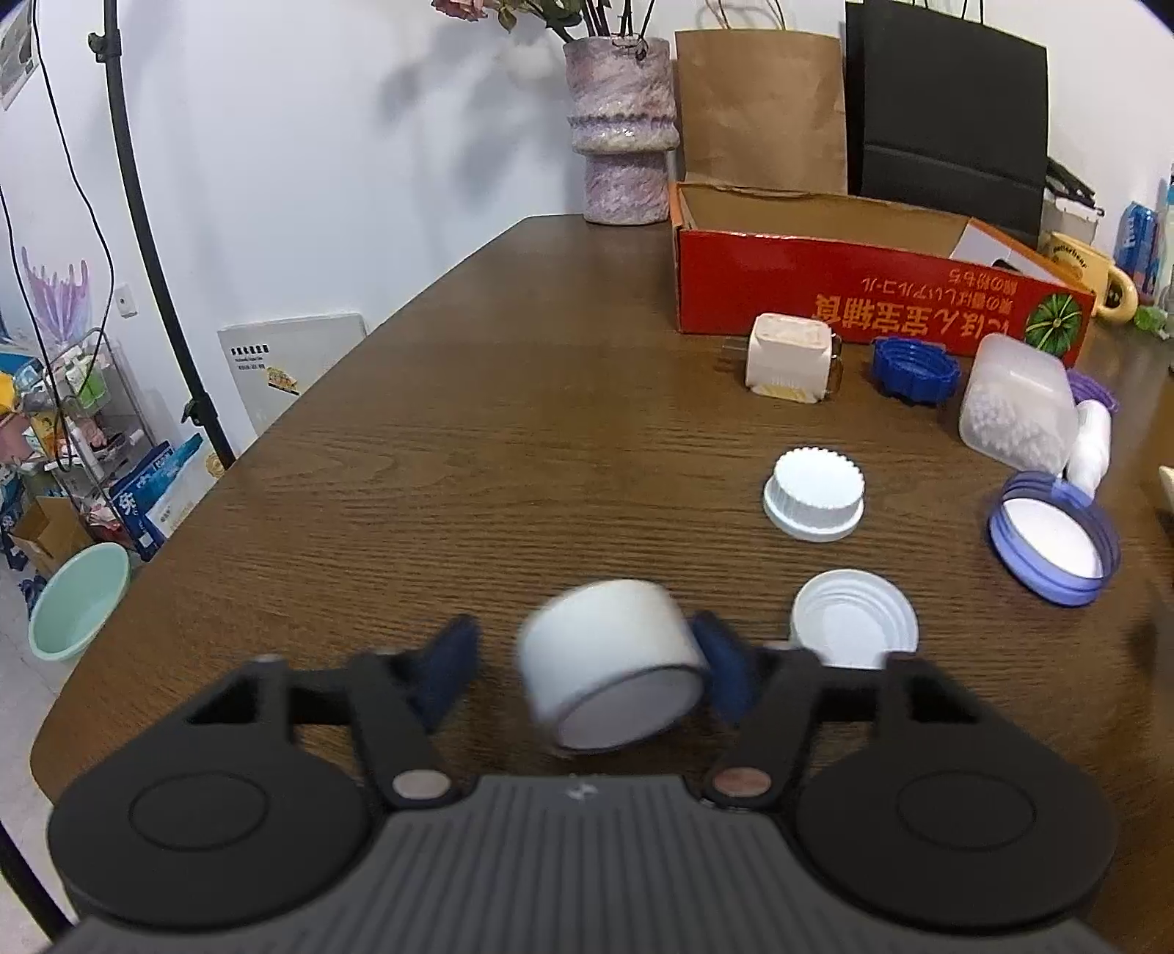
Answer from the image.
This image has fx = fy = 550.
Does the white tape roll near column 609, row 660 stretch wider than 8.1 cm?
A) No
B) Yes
A
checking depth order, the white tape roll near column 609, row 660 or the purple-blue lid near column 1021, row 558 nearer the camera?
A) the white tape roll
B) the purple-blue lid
A
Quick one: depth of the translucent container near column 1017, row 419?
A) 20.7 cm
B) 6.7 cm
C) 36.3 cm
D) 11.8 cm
A
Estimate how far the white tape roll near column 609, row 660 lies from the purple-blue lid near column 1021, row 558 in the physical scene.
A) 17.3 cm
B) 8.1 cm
A
